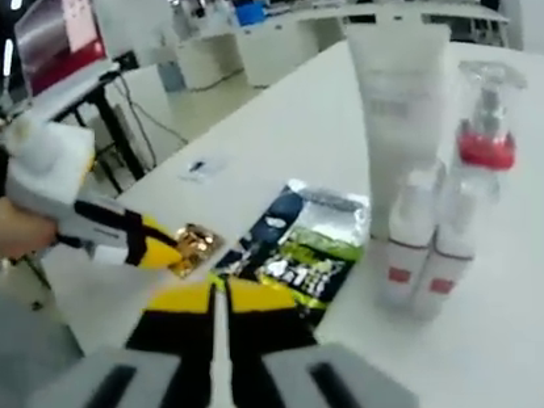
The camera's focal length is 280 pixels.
The spot at column 245, row 125 appears at a camera distance of 20 inches.
The spot at column 147, row 45 lies at roughly 133 inches from the camera.
The spot at column 381, row 41 and the spot at column 126, row 223 are 10 inches apart.
The distance from the camera to the spot at column 381, row 41 is 5 inches.
From the viewpoint of this photo, the spot at column 126, row 223 is 9 inches away.
Looking through the camera, the spot at column 436, row 197 is about 5 inches away.
Of the spot at column 380, row 329 and the spot at column 174, row 19, the lower depth value goes to the spot at column 380, row 329.
The real-world distance between the spot at column 380, row 329 and the spot at column 245, row 125 is approximately 17 inches.
